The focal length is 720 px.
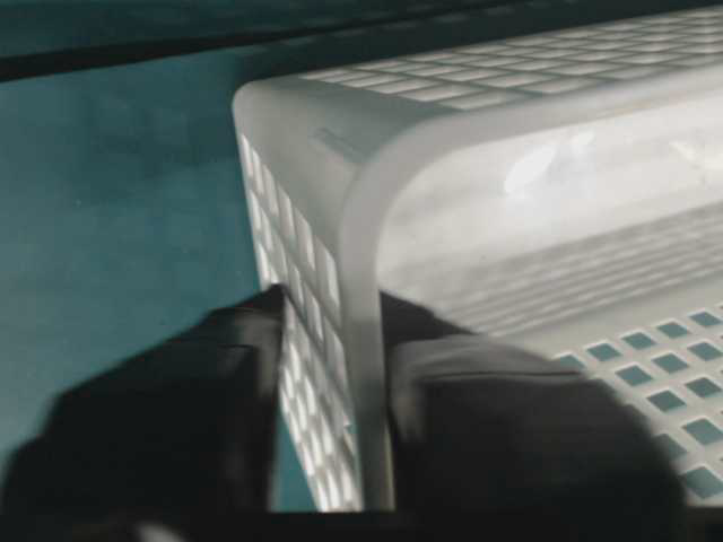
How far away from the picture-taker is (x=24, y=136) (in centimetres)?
18.0

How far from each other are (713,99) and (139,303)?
21.0cm

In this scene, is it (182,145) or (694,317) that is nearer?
(182,145)

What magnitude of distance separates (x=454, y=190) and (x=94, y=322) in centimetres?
11.8

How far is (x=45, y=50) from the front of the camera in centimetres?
17.8

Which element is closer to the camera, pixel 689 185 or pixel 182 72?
pixel 182 72

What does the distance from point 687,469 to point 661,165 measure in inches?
4.31

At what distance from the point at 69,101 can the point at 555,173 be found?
0.506 ft

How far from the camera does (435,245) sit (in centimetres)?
23.8

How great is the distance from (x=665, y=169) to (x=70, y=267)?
8.10 inches

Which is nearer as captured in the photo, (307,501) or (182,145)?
(182,145)

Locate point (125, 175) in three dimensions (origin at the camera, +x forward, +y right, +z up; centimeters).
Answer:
(19.3, -6.0, 2.4)

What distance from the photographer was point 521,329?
0.265 metres

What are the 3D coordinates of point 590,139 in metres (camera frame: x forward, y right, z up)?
(0.243, 0.082, 0.043)

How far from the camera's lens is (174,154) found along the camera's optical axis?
0.196 metres

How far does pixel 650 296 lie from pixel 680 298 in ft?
0.041

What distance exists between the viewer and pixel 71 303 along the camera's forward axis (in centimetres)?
20.1

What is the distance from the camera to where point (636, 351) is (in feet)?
0.842

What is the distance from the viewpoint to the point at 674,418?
0.744 ft

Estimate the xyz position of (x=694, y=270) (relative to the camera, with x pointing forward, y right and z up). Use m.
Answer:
(0.287, 0.139, -0.002)

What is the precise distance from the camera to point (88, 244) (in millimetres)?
197
